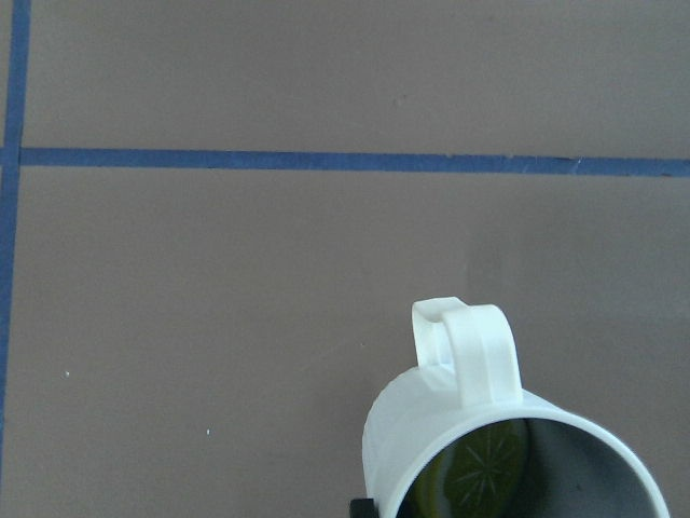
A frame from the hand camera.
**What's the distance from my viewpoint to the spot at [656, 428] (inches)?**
Looking through the camera, the spot at [656, 428] is about 10.4 inches away.

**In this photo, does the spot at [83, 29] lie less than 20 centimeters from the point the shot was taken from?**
No

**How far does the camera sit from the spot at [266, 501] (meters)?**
Measured from the camera, the spot at [266, 501] is 0.258 meters away.

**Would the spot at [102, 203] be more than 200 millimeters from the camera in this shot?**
Yes

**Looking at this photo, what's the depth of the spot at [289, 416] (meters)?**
The spot at [289, 416] is at a depth of 0.261 meters.

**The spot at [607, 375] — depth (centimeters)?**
From where the picture was taken, the spot at [607, 375] is about 26.6 centimeters away.

